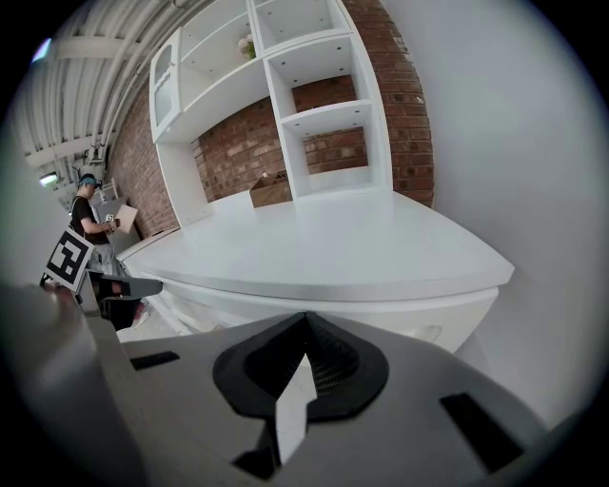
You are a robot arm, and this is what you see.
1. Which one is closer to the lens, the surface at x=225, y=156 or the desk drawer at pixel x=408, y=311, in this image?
the desk drawer at pixel x=408, y=311
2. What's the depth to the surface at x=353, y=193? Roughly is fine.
38 centimetres
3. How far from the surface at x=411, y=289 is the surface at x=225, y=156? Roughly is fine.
101 centimetres
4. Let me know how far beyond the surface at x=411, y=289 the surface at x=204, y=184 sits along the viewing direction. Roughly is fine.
77 centimetres
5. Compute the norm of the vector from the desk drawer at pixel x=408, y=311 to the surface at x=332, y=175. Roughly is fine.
60 centimetres
